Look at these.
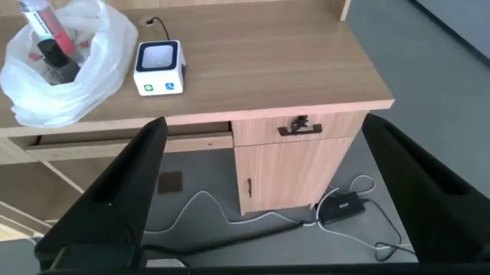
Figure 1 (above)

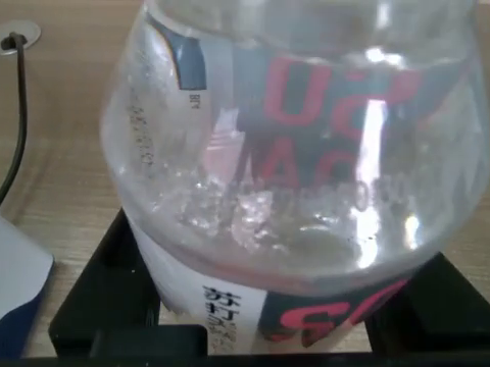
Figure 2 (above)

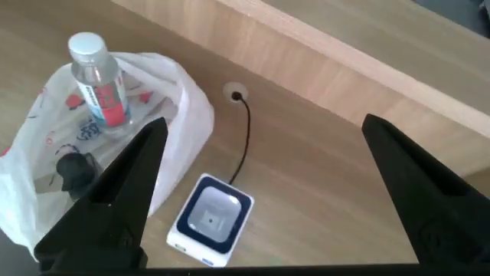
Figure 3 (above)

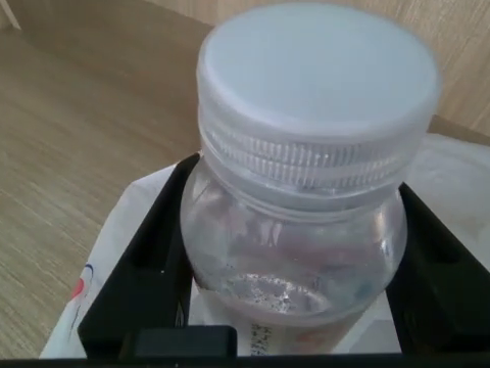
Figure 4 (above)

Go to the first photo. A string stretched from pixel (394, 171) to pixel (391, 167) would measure 0.002 metres.
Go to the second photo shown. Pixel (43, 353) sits 0.159 metres from the camera.
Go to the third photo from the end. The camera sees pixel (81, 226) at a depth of 0.199 metres.
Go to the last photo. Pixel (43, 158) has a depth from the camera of 0.289 metres.
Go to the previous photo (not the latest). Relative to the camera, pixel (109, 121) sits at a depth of 0.398 metres.
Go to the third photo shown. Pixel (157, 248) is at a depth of 0.393 metres.
